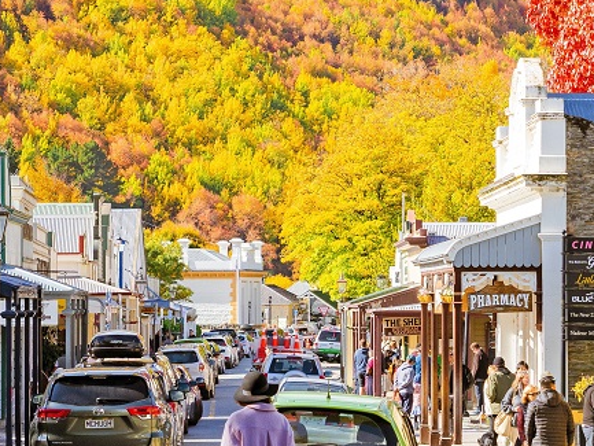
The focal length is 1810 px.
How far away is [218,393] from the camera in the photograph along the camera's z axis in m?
65.8

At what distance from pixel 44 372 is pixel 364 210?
25.9 metres

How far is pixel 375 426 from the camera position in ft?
54.3

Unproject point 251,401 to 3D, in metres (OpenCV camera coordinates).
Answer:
(-0.34, 1.33, 13.48)

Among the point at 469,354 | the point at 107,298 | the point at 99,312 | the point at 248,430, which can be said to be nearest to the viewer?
the point at 248,430

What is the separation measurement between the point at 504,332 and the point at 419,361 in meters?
4.66

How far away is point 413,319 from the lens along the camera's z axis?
58.0 metres

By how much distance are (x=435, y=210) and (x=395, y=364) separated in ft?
74.2

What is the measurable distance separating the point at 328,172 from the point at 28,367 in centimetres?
3479

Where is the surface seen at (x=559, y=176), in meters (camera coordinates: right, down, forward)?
(5.26, -0.94, 36.38)

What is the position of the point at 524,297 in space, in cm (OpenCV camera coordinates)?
(415, 135, 3304)

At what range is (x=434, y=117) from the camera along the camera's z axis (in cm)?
7599

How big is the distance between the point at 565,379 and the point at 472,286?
2.68m

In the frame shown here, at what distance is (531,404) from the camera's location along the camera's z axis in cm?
2244

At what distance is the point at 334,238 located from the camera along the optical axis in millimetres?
73020

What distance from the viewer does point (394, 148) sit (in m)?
71.2

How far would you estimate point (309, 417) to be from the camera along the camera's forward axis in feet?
54.5

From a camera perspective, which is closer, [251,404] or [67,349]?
[251,404]

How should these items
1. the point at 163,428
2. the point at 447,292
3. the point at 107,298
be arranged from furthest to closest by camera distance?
1. the point at 107,298
2. the point at 447,292
3. the point at 163,428

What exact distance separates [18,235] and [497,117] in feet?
88.7

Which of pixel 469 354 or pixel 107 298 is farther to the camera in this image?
pixel 107 298

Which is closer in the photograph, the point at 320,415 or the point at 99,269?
the point at 320,415

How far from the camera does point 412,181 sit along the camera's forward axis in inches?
2826
